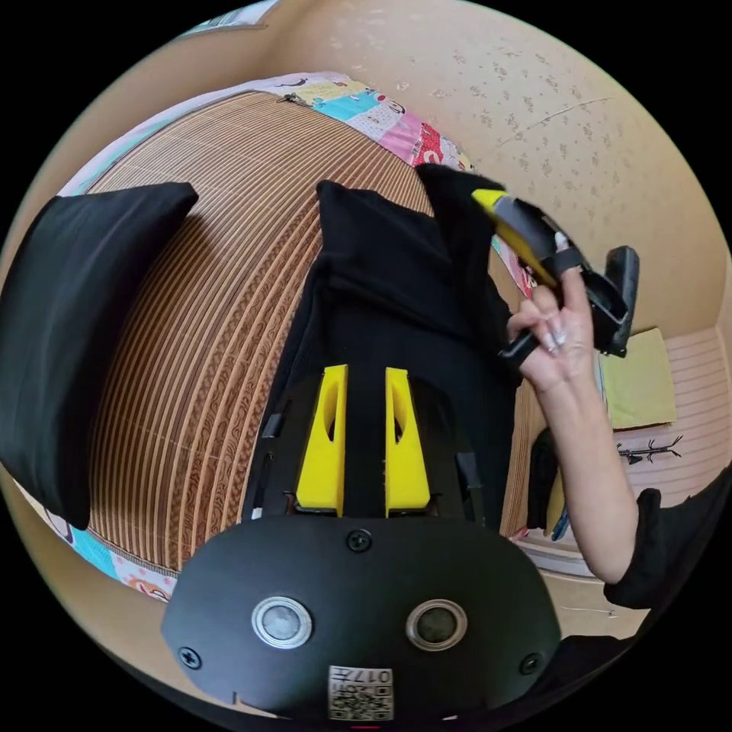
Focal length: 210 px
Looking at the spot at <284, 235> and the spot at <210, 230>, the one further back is the spot at <284, 235>.
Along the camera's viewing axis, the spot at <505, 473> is 33.2 cm out.
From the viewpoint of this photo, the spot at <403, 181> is 34.2 cm away.
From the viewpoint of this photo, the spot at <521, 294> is 62.9 cm away.
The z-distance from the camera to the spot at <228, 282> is 16.2 cm.
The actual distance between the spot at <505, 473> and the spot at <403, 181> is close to 61.8 cm.
